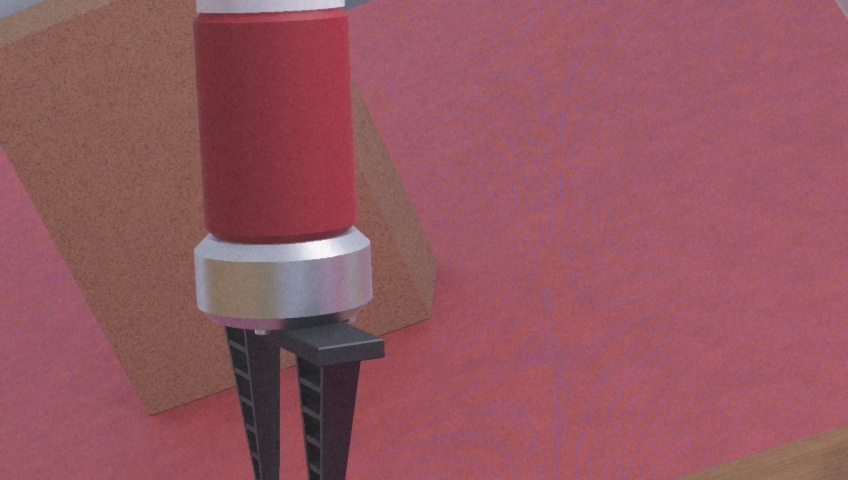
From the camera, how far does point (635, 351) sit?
2831 mm

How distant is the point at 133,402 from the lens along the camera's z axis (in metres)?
3.466

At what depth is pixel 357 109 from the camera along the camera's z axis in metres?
3.259

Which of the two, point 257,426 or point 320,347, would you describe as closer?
point 320,347

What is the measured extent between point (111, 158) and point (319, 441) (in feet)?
8.676

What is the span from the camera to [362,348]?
0.551 meters

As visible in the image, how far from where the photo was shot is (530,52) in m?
4.376

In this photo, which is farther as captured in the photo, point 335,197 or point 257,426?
point 257,426

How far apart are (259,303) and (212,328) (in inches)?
107.89

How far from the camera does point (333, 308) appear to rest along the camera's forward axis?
57.2 centimetres

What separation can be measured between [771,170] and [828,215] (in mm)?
263

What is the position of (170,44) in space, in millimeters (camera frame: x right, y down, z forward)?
(-427, -329, 3062)

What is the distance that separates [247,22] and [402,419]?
2.420 metres

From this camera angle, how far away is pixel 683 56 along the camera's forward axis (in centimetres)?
391.8

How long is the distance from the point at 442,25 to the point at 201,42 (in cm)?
436.1

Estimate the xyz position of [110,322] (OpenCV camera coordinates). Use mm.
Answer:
(-567, 149, 3292)

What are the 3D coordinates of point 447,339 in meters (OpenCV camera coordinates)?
(0.041, 0.172, 3.146)

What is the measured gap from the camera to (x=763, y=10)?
3969mm

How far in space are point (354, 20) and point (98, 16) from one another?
231.3cm

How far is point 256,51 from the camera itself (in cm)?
55.6
